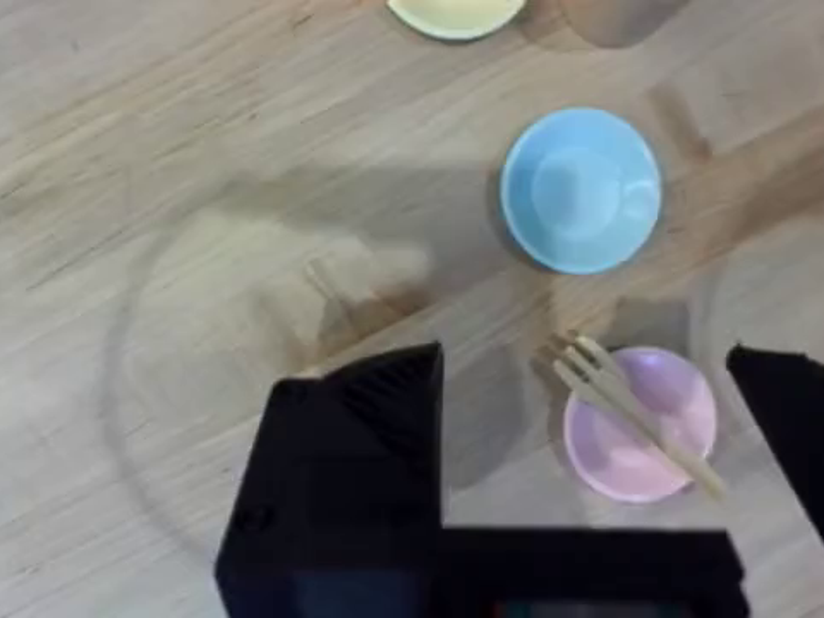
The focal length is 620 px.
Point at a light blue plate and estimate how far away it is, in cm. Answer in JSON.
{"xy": [579, 177], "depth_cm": 31.1}
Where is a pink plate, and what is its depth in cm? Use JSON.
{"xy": [620, 469], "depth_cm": 32.1}
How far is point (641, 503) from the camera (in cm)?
33.1
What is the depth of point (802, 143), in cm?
32.6
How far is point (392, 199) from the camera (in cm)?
30.6
